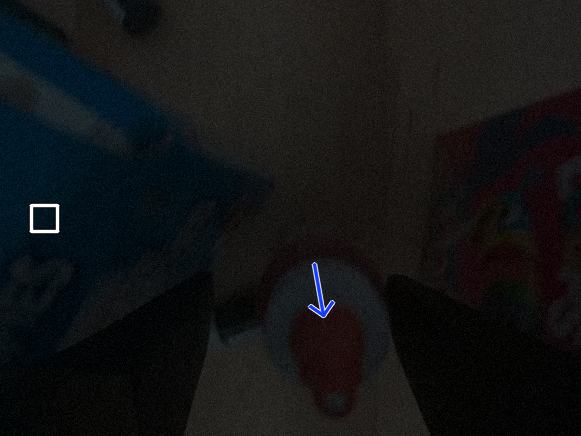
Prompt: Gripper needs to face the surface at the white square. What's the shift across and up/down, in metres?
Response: left: 0.039; up: 0.038

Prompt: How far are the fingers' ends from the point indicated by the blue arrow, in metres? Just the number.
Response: 0.029

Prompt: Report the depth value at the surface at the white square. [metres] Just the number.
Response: 0.050

